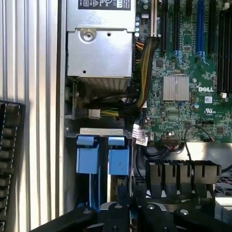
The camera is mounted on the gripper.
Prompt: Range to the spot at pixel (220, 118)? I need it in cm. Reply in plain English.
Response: Depth: 32.7 cm.

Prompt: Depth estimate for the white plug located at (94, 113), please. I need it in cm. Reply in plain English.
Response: The depth is 24.4 cm.

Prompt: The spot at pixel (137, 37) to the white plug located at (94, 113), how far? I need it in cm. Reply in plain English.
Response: Close to 16.3 cm.

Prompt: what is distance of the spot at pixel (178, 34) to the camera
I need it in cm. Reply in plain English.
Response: Roughly 31.5 cm from the viewpoint.

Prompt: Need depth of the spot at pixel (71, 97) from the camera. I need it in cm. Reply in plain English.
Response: About 21.2 cm from the camera.

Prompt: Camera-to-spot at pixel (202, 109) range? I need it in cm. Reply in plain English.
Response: The depth is 32.6 cm.

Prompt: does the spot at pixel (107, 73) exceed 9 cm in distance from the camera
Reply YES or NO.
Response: YES.

